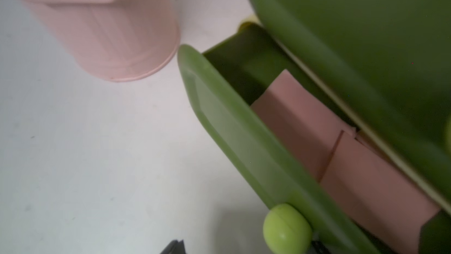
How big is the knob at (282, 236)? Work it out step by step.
True span ≈ 2.1 cm
Edge pixels: (270, 249), (303, 216)
Apparent span = sqrt((303 - 270)^2 + (249 - 216)^2) = 47 px
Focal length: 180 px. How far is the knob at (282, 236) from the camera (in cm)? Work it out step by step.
Distance from the camera = focal length * true span / apparent span = 180 * 2.1 / 47 = 8.0 cm
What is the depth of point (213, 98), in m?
0.086
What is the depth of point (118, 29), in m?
0.116
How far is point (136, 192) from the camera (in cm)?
12.9
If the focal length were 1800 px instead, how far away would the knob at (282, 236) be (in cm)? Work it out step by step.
Distance from the camera = focal length * true span / apparent span = 1800 * 2.1 / 47 = 80.4 cm
